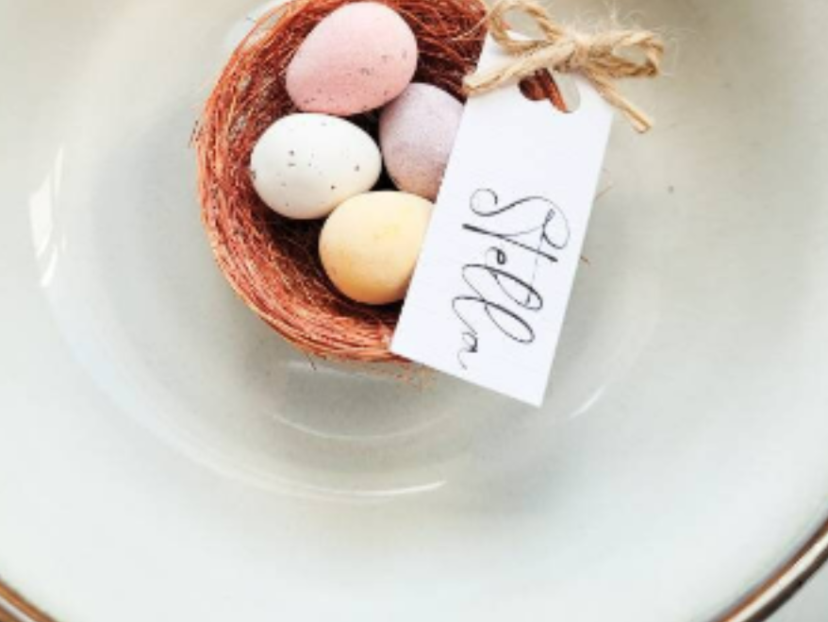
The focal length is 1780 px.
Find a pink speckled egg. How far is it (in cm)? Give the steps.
Pixel: (354, 61)
Endpoints: (290, 97), (409, 27)
Apparent size = √((409 - 290)² + (97 - 27)²) = 138 px
Real size ≈ 2.8 cm
Distance from the camera = focal length × real size / apparent size = 1780 × 2.8 / 138 = 36.1 cm
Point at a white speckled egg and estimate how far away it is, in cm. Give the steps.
Pixel: (313, 164)
Endpoints: (252, 176), (380, 154)
Apparent size = √((380 - 252)² + (176 - 154)²) = 130 px
Real size ≈ 2.6 cm
Distance from the camera = focal length × real size / apparent size = 1780 × 2.6 / 130 = 35.6 cm
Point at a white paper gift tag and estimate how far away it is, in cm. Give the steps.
Pixel: (505, 238)
Endpoints: (469, 378), (575, 78)
Apparent size = √((575 - 469)² + (378 - 78)²) = 318 px
Real size ≈ 6.3 cm
Distance from the camera = focal length × real size / apparent size = 1780 × 6.3 / 318 = 35.3 cm
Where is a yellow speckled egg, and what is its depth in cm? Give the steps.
Pixel: (373, 244)
Endpoints: (343, 294), (408, 193)
Apparent size = √((408 - 343)² + (294 - 193)²) = 120 px
Real size ≈ 2.4 cm
Distance from the camera = focal length × real size / apparent size = 1780 × 2.4 / 120 = 35.6 cm
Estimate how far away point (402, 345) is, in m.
0.349
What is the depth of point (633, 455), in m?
0.378
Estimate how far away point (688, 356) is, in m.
0.383
